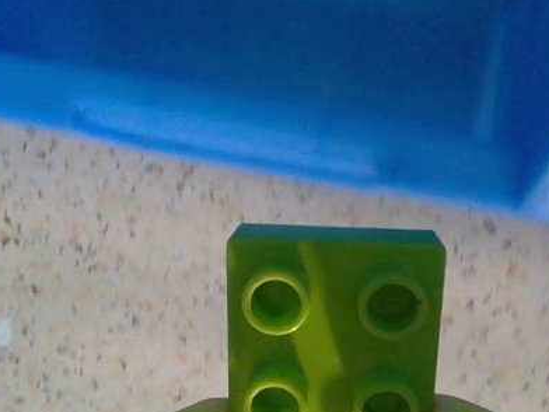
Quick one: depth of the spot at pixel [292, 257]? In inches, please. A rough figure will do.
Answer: 3
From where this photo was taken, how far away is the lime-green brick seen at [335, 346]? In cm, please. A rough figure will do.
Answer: 8
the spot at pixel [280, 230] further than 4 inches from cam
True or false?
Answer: False
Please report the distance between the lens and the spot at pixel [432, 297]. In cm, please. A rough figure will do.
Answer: 8
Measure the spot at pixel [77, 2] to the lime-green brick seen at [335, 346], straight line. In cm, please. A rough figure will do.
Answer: 14
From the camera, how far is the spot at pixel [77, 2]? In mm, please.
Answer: 170
